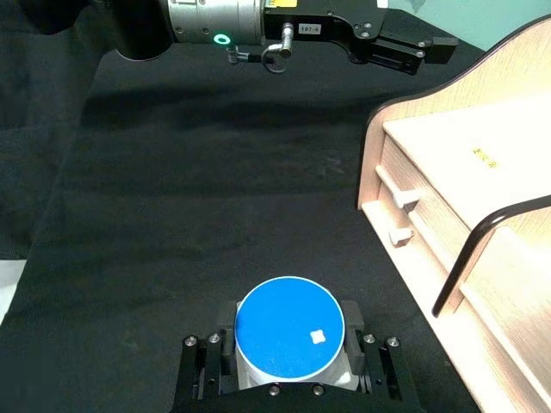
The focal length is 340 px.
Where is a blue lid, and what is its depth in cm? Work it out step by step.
Pixel: (289, 323)
Edge pixels: (236, 324), (344, 331)
Size in pixels = sqrt((344 - 236)^2 + (331 - 324)^2) = 108 px
Physical size ≈ 4.8 cm
Depth = focal length * physical size / size in pixels = 340 * 4.8 / 108 = 15.1 cm
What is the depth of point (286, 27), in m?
0.27
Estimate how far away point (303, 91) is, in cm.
45.6
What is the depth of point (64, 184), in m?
0.34
